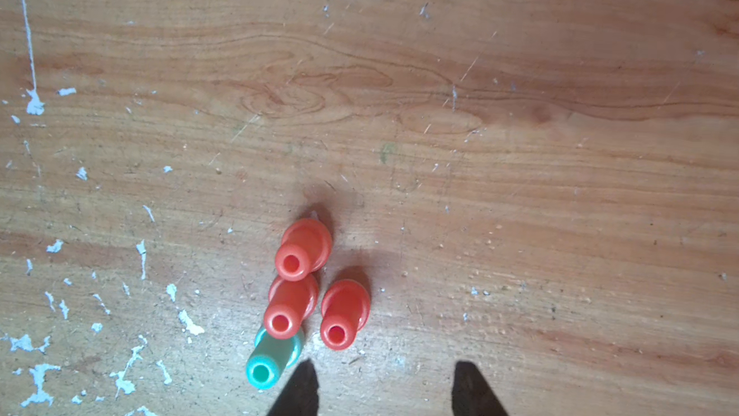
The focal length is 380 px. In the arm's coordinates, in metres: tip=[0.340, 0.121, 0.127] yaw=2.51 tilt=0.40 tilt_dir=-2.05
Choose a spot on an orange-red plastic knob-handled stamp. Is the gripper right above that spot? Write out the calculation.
Orange-red plastic knob-handled stamp: pixel (347, 302)
Where the gripper would land: (402, 254)
Error right in the image: about -0.026 m
Error up in the image: about -0.018 m
Image right, in the arm's axes = (cos(yaw), sin(yaw)) = (cos(2.51), sin(2.51)) = (-0.807, 0.590)
Image up, in the arm's axes = (-sin(yaw), cos(yaw)) = (-0.590, -0.807)
Move = error right * image right + error up * image up = -0.026 * (-0.807, 0.590) + (-0.018) * (-0.590, -0.807) = (0.032, -0.001) m
New position = tip + move = (0.340, 0.121) + (0.032, -0.001) = (0.372, 0.120) m
Distance to move = sqrt(0.032^2 + (-0.001)^2) = 0.032 m
Lined up (within 0.02 m)? 0.032 >= 0.02, so no
